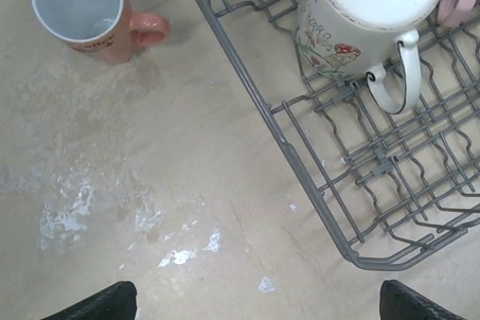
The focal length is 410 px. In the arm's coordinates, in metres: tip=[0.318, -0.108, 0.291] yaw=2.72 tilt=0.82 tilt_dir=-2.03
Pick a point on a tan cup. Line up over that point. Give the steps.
Tan cup: pixel (80, 2)
Going straight down, the gripper lands at: (255, 242)
Offset right in the image: about -0.157 m
Offset up in the image: about 0.215 m
Image right, in the arm's axes = (cos(yaw), sin(yaw)) = (cos(2.72), sin(2.72)) = (-0.912, 0.409)
Image up, in the arm's axes = (-sin(yaw), cos(yaw)) = (-0.409, -0.912)
Move = offset right * image right + offset up * image up = -0.157 * (-0.912, 0.409) + 0.215 * (-0.409, -0.912) = (0.055, -0.260) m
Target = tip + move = (0.318, -0.108) + (0.055, -0.260) = (0.373, -0.368) m
Distance to move = sqrt(0.055^2 + (-0.260)^2) = 0.266 m
Lined up already (within 0.02 m)? 0.266 >= 0.02, so no
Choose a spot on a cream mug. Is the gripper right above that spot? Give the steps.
Cream mug: pixel (360, 11)
Going straight down, the gripper lands at: (255, 242)
Offset right in the image: about 0.076 m
Offset up in the image: about 0.178 m
Image right, in the arm's axes = (cos(yaw), sin(yaw)) = (cos(2.72), sin(2.72)) = (-0.912, 0.409)
Image up, in the arm's axes = (-sin(yaw), cos(yaw)) = (-0.409, -0.912)
Move = offset right * image right + offset up * image up = 0.076 * (-0.912, 0.409) + 0.178 * (-0.409, -0.912) = (-0.142, -0.131) m
Target = tip + move = (0.318, -0.108) + (-0.142, -0.131) = (0.176, -0.239) m
Distance to move = sqrt((-0.142)^2 + (-0.131)^2) = 0.193 m
Lined up (within 0.02 m)? 0.193 >= 0.02, so no
